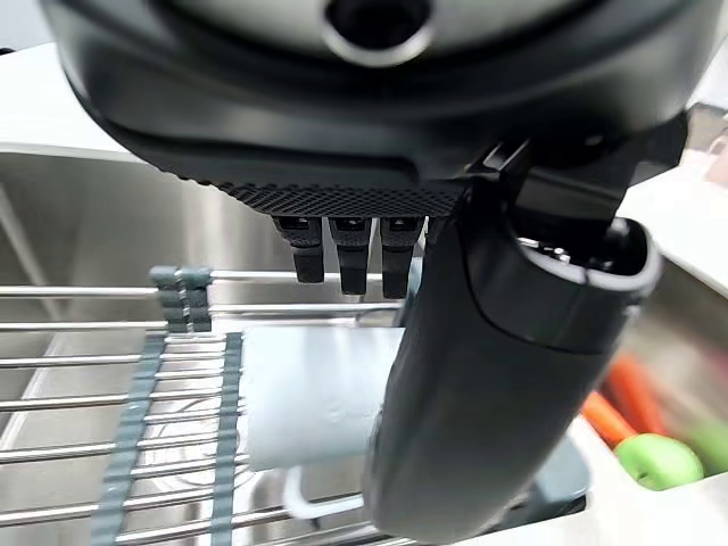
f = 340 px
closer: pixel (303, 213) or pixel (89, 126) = pixel (303, 213)
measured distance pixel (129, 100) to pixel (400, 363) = 0.078 metres
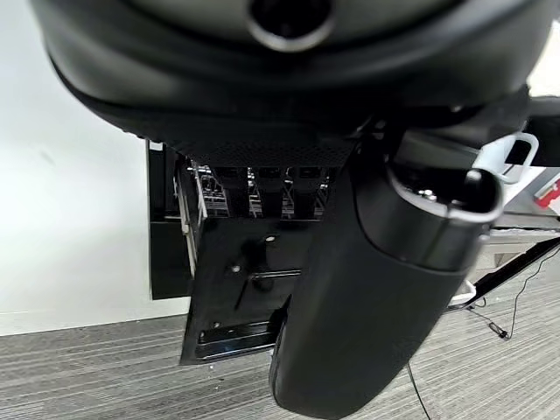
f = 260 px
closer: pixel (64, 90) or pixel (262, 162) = pixel (262, 162)
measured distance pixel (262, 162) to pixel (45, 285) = 0.631 metres
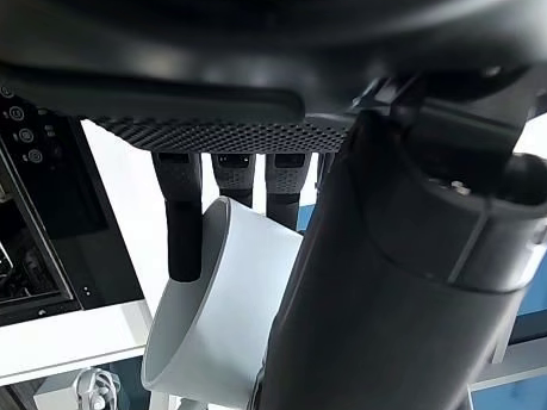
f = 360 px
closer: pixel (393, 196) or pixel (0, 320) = pixel (393, 196)
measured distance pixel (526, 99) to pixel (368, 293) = 0.042 metres
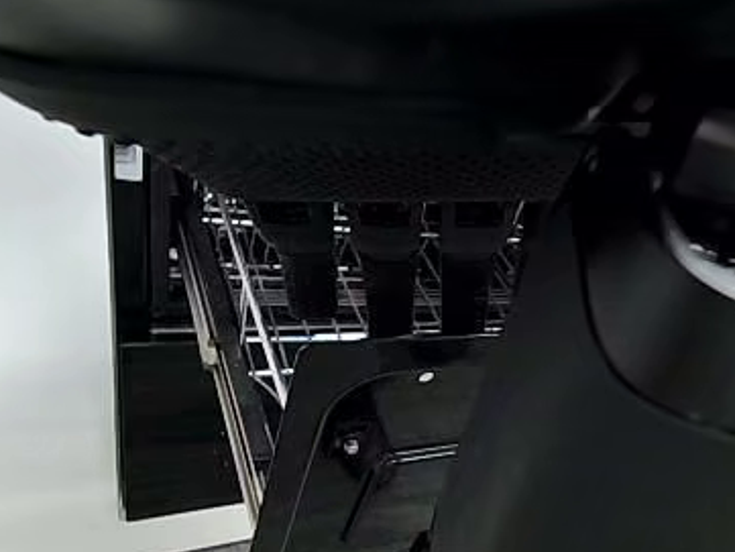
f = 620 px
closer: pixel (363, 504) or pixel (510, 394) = pixel (510, 394)
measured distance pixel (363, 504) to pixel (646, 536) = 0.203 metres
